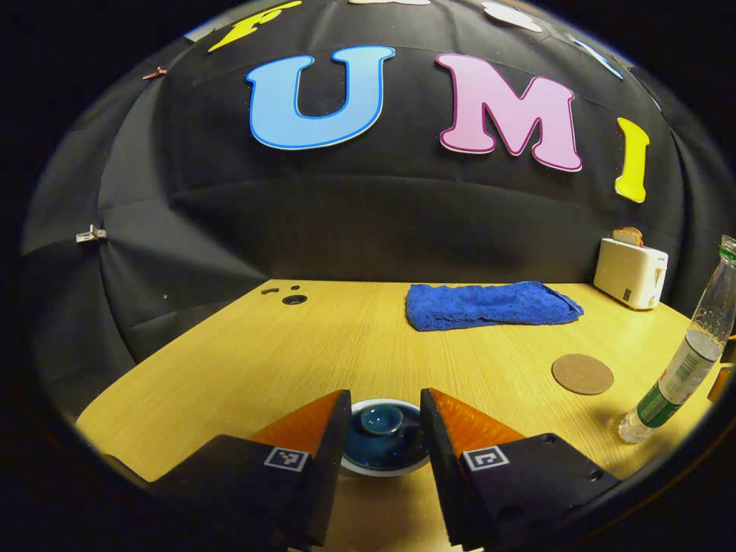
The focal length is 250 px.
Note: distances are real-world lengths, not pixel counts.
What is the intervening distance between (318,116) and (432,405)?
533 mm

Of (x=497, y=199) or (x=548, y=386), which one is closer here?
(x=548, y=386)

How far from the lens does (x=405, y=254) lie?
0.534m

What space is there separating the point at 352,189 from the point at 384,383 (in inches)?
15.73

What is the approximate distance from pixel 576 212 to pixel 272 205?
2.324ft

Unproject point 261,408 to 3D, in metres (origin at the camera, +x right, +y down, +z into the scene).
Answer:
(-0.115, 0.157, 0.207)

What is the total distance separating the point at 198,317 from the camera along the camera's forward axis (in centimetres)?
58.7

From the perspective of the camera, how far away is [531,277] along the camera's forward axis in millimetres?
514

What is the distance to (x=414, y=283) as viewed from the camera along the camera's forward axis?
0.574 m

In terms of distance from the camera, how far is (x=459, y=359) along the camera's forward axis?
0.947ft

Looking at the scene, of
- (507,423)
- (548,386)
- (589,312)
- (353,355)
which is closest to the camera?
(507,423)

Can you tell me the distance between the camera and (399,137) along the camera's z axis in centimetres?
39.6

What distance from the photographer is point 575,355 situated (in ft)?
0.781

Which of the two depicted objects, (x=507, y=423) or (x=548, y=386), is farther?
(x=548, y=386)

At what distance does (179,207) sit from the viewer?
1.646 feet

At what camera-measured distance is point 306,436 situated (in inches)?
3.39

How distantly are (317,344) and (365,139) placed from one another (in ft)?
1.385

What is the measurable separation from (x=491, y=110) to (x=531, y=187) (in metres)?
0.202

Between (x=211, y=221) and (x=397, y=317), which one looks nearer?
(x=397, y=317)

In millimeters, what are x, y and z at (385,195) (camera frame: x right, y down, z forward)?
(33, -183, 463)

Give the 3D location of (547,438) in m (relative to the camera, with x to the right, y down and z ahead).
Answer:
(0.071, 0.074, 0.056)

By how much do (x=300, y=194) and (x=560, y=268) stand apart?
2.148 ft

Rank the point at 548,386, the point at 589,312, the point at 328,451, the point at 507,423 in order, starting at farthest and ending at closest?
the point at 589,312, the point at 548,386, the point at 507,423, the point at 328,451
